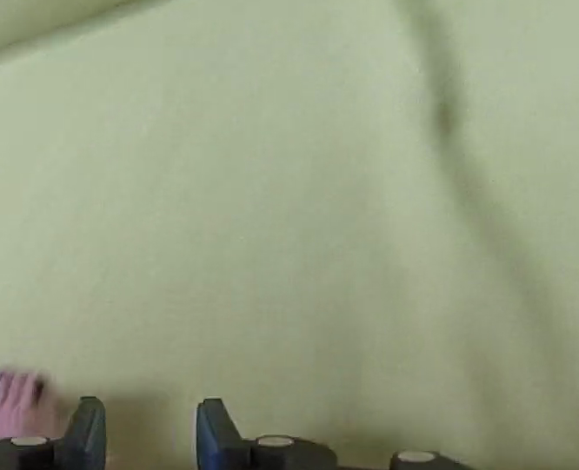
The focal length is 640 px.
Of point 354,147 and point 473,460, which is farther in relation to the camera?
point 354,147

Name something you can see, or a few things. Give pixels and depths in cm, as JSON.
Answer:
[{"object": "pale green couch", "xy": [249, 134], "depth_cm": 29.5}]

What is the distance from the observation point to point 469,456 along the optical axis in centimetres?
16.5

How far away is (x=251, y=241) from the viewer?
25.0cm

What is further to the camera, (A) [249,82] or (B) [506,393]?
(A) [249,82]

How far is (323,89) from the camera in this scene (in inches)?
11.57

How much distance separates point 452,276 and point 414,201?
0.122 ft

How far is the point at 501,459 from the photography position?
0.162 meters

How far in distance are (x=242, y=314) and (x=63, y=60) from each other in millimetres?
296

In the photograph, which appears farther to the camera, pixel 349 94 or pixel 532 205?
pixel 349 94

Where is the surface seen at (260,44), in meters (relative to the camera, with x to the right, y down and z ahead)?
(-0.013, -0.103, 0.342)

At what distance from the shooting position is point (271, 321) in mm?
222

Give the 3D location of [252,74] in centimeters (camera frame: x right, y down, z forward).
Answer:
(-1.7, -8.2, 32.5)

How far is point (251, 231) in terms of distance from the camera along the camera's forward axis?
0.254 m

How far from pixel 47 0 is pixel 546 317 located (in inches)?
16.82

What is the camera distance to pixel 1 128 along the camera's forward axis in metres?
0.404

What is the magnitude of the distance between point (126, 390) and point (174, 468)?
4.0cm

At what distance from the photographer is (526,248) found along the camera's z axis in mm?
200
